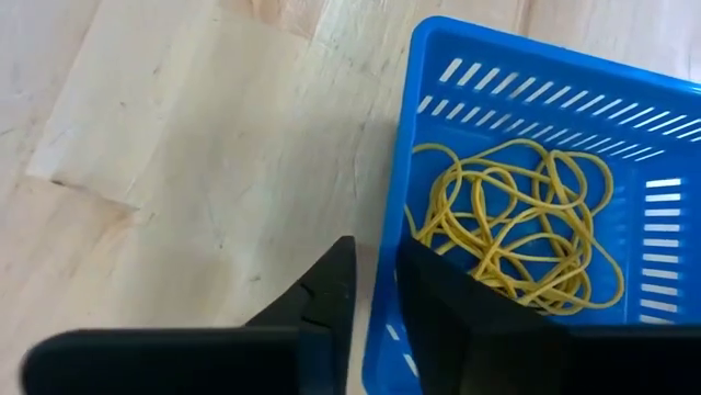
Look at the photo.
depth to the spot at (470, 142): 6.5in
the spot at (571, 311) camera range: 6.3in
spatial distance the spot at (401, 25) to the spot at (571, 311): 6.0in
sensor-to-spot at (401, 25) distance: 6.7in
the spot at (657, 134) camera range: 5.7in
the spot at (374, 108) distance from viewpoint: 6.4in
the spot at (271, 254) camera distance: 5.9in
